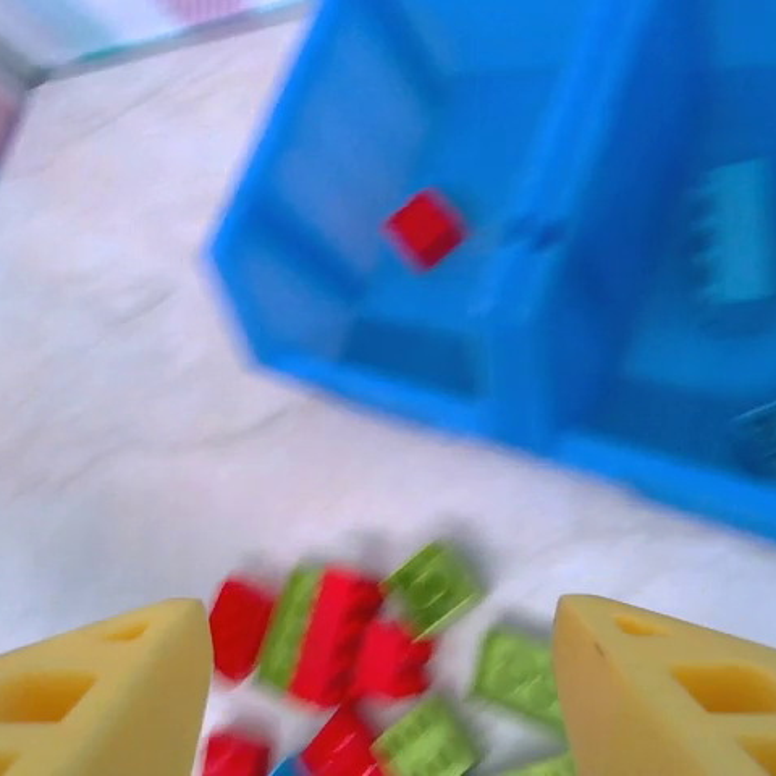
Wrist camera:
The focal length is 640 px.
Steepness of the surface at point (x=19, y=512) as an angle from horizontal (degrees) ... 0
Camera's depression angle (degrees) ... 57
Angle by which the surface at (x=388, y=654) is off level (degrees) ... 8
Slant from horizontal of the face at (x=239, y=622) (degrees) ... 9
